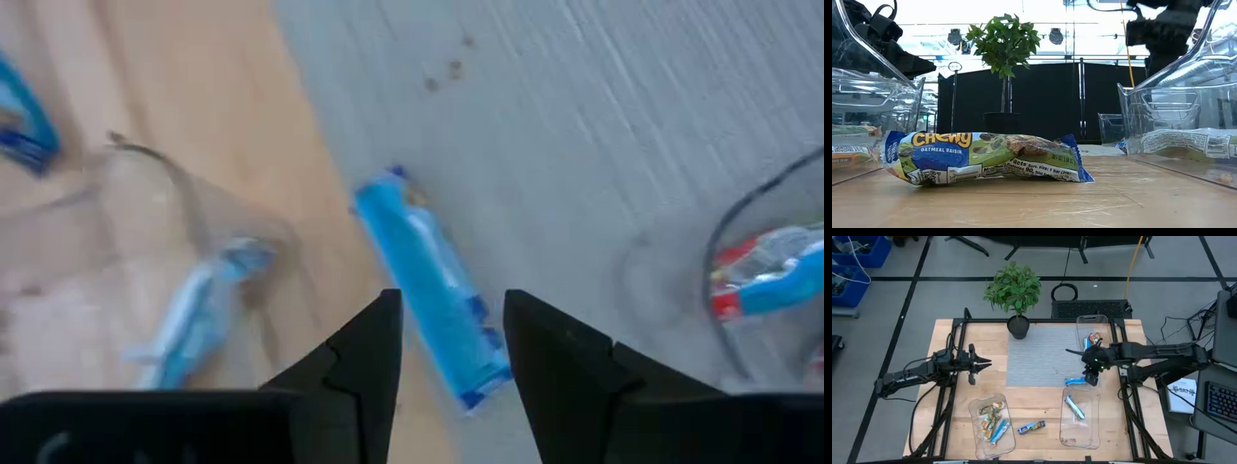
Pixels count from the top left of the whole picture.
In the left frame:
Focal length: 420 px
Going by depth from the camera, is the spot at pixel (136, 165) the nearer one relative to the spot at pixel (458, 368)? Reply YES or NO.

NO

For this image, determine the depth of the blue bar at pixel (431, 278).

Roughly 22.0 cm

i need the depth for the spot at pixel (478, 254)

Roughly 23.8 cm

